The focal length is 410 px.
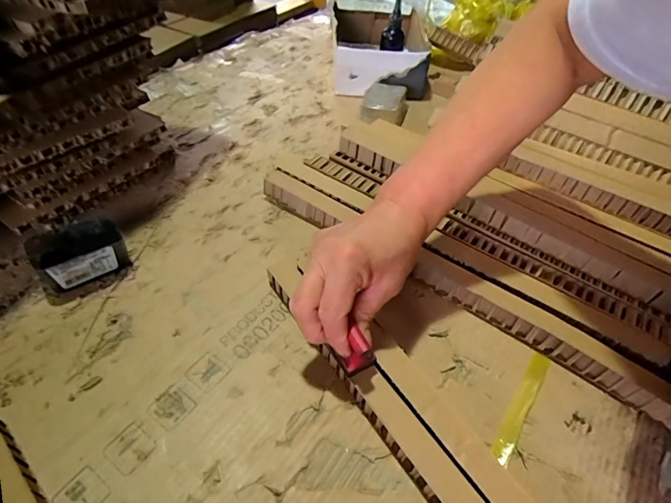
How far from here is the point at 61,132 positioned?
1.328 feet

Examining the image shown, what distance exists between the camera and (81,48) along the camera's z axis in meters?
0.379

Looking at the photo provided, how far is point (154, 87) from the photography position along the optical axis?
66.5 centimetres

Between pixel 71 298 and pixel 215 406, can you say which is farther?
pixel 71 298

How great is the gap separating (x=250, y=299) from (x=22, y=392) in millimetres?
197

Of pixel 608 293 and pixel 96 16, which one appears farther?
pixel 608 293

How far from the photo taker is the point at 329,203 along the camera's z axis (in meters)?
0.479

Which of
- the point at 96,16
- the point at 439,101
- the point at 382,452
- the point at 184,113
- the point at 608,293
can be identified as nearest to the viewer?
the point at 382,452

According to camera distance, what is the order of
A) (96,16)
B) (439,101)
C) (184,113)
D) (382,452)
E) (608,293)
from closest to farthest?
(382,452)
(96,16)
(608,293)
(184,113)
(439,101)

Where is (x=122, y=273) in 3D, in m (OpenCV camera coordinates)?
(-0.216, 0.022, 0.418)

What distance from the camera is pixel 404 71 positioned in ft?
2.228

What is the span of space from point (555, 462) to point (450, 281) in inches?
6.96

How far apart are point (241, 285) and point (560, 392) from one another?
12.54 inches

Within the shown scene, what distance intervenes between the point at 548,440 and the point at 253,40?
32.41 inches

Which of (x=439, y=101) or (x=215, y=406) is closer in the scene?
(x=215, y=406)

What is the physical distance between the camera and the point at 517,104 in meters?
0.334

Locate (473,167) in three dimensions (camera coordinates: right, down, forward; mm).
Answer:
(115, -70, 342)

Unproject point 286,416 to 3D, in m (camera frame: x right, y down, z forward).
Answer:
(-0.040, 0.137, 0.341)

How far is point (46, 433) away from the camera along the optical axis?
0.313 metres

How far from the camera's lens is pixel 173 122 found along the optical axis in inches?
24.23

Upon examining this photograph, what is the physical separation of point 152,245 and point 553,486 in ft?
1.424

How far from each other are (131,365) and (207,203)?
0.690 ft

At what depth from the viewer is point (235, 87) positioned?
0.696 meters
